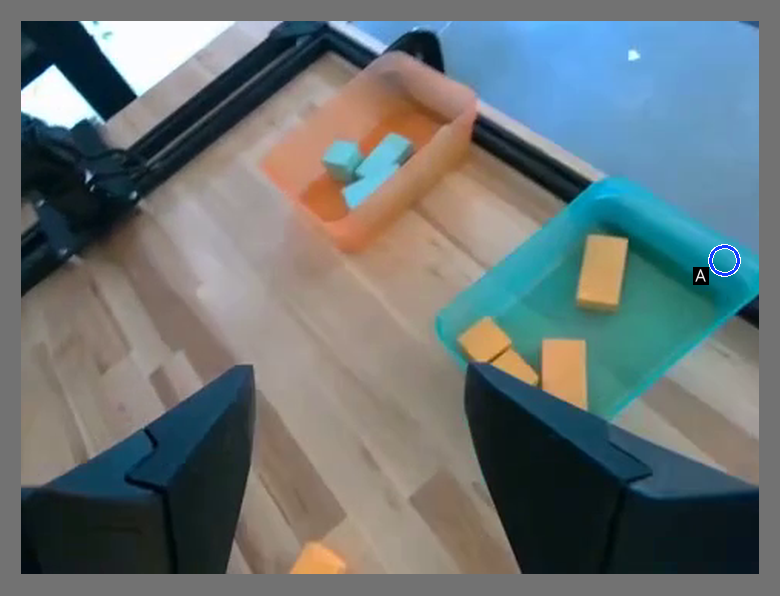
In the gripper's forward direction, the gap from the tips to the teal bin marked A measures 230 millimeters.
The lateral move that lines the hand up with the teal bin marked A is 266 millimeters to the right.
